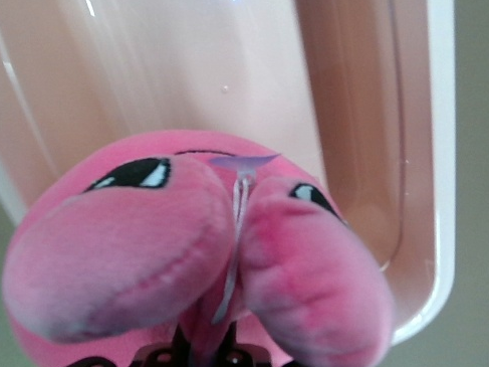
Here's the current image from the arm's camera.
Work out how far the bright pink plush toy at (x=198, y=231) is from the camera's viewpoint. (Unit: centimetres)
About 10.9 cm from the camera.
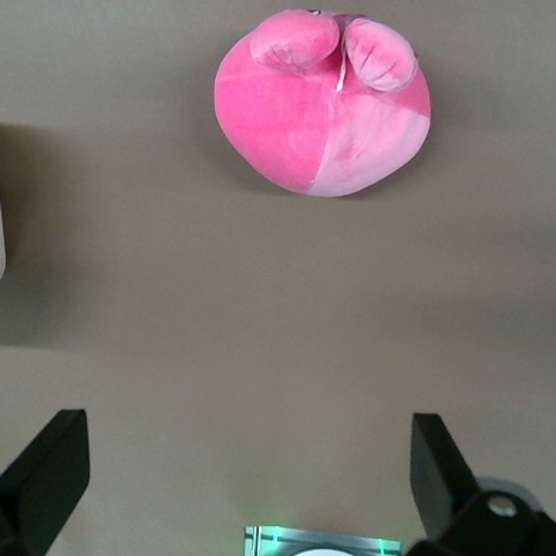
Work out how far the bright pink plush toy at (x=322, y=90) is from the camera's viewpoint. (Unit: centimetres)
About 39.8 cm from the camera.
